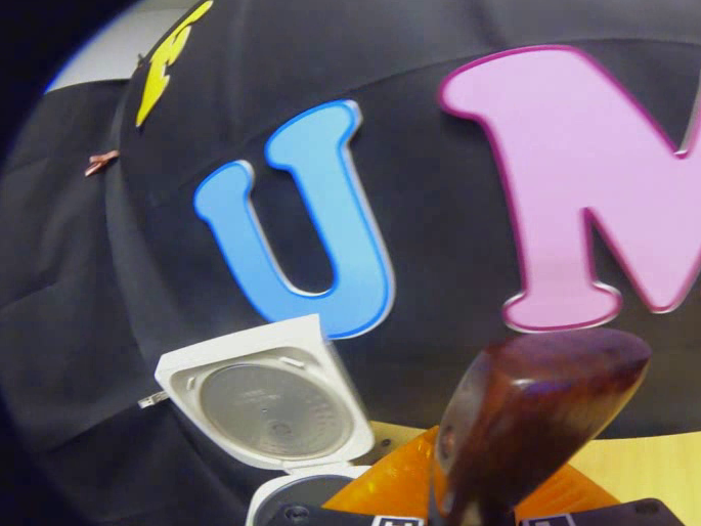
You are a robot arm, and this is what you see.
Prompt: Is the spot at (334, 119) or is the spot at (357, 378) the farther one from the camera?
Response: the spot at (357, 378)

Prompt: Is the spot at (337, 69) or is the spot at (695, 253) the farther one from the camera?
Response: the spot at (337, 69)

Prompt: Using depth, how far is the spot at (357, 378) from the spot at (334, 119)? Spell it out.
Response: forty-two centimetres

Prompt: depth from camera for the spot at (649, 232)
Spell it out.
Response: nineteen centimetres

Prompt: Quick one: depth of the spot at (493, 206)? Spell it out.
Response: twenty-six centimetres

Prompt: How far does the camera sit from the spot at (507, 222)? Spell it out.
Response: twenty-six centimetres

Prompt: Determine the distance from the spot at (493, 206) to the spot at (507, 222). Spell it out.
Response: two centimetres

